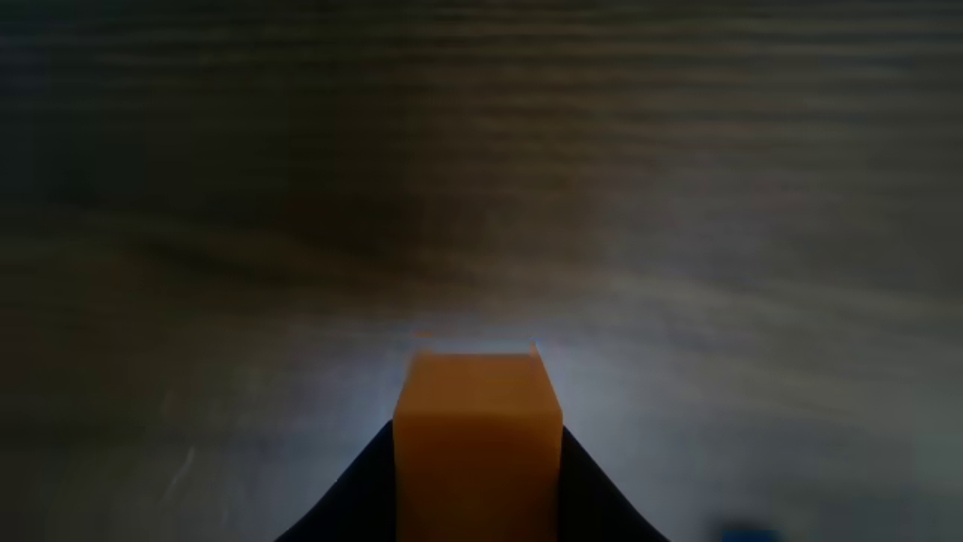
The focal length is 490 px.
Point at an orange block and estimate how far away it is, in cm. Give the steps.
Location: (479, 413)
Edges: (394, 443), (560, 443)
Size in the image = 560 - 394 = 166 px
Actual size: about 2.7 cm
Depth = focal length * actual size / size in the image = 490 * 2.7 / 166 = 8.0 cm
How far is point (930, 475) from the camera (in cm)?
19.6
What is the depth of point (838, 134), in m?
0.180
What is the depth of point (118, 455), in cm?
17.9
